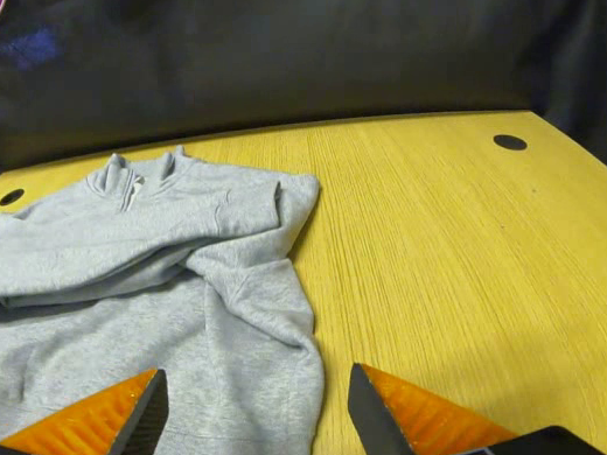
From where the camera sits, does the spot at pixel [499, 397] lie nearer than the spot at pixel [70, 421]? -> No.
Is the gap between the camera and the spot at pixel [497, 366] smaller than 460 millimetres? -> Yes.
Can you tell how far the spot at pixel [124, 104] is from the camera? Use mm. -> 566 millimetres.
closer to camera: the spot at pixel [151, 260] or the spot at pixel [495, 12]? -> The spot at pixel [151, 260].
